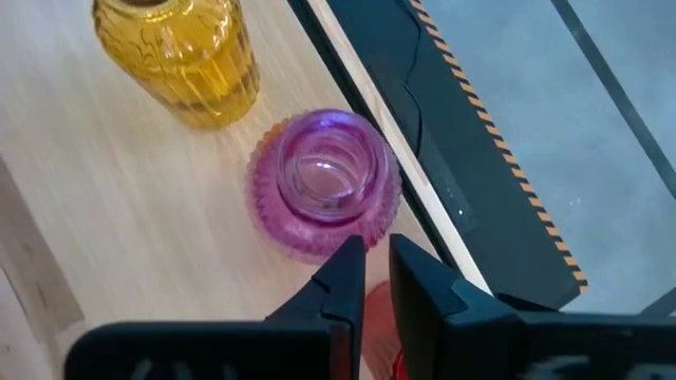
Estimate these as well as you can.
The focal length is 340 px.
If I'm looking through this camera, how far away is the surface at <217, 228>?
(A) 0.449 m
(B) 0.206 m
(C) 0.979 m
B

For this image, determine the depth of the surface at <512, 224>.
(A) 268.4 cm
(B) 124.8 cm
B

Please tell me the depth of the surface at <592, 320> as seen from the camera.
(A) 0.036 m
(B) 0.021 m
A

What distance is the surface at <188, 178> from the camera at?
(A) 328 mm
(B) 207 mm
B

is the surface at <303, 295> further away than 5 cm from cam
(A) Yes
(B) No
A

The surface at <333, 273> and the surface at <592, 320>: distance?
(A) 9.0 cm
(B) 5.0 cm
B

